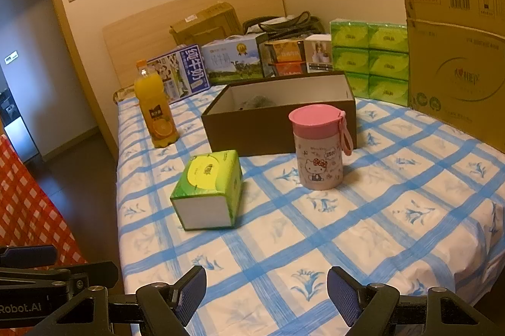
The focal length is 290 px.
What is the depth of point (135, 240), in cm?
50.5
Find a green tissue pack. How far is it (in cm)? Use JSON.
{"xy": [205, 198], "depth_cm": 45.1}
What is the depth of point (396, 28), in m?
0.632
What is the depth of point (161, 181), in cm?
65.9
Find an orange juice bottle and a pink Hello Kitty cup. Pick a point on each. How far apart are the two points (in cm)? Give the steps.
Orange juice bottle: at (152, 97), depth ≈ 72.9 cm
Pink Hello Kitty cup: at (321, 133), depth ≈ 45.6 cm
Difference across the image ≈ 45.8 cm
Depth difference = 72.9 − 45.6 = 27.3 cm
Straight-line distance = √(difference across the image² + depth difference²) = √(45.8² + 27.3²) = 53.3 cm
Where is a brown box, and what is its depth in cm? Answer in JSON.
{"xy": [236, 126], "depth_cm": 61.5}
